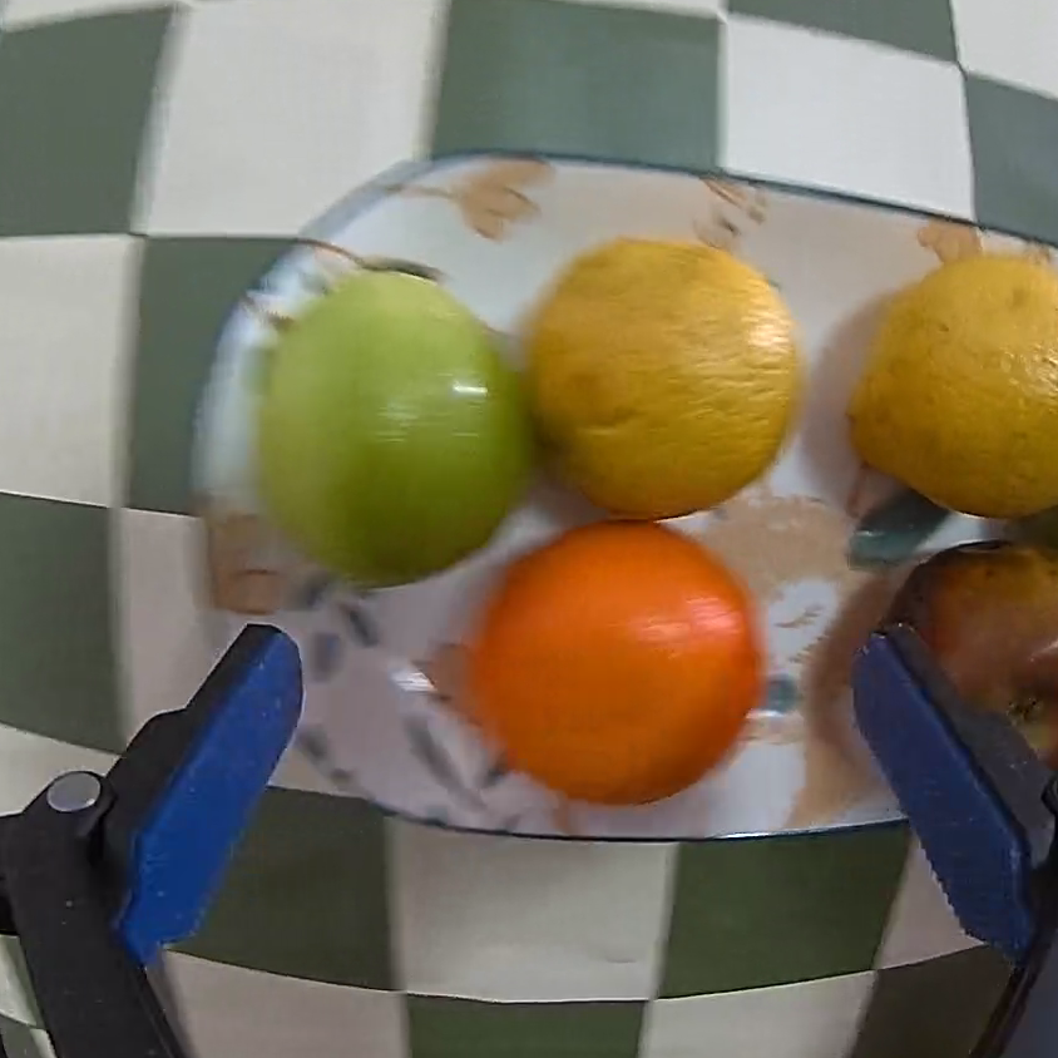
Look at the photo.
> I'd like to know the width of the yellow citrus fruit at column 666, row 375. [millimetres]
For the yellow citrus fruit at column 666, row 375, the width is 54 mm.
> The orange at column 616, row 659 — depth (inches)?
Seen from the camera, the orange at column 616, row 659 lies at a depth of 5.5 in.
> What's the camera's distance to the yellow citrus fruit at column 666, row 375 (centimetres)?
The camera sees the yellow citrus fruit at column 666, row 375 at a depth of 13.8 cm.
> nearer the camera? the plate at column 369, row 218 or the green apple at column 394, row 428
Depth-wise, of the plate at column 369, row 218 and the green apple at column 394, row 428, the nearer is the green apple.
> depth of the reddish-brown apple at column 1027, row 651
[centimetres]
The z-distance from the camera to the reddish-brown apple at column 1027, row 651 is 13.7 cm.
